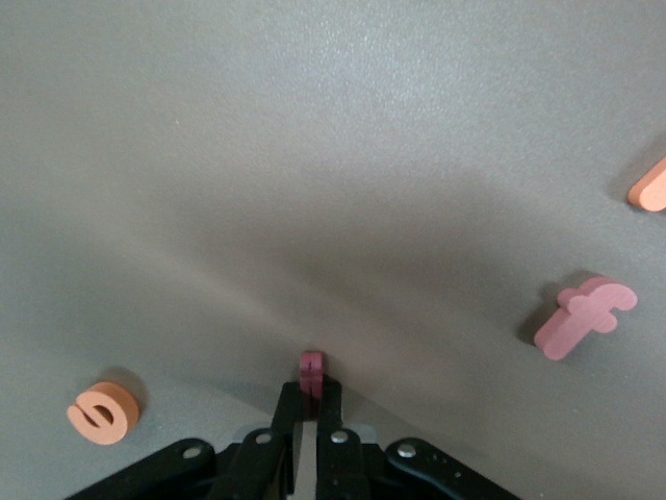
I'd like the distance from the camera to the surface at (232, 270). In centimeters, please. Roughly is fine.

15 cm

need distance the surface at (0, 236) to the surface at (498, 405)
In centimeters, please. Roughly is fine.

20 cm

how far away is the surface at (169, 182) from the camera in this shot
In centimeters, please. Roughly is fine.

14 cm

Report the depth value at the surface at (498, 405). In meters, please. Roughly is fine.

0.15 m

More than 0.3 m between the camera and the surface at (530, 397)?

No

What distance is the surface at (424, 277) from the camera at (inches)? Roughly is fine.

6 in

